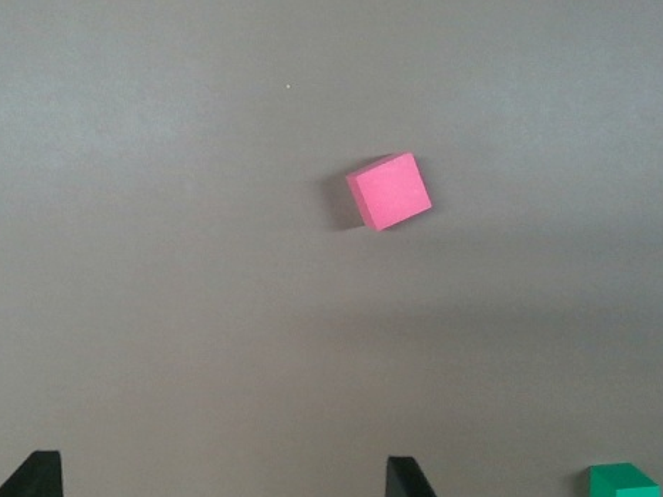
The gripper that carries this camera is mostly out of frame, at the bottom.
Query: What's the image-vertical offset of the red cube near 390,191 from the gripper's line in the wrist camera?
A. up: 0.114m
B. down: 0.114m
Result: A
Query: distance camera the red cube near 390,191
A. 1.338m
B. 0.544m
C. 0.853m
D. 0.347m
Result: B
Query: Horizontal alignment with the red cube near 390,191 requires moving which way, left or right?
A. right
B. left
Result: A
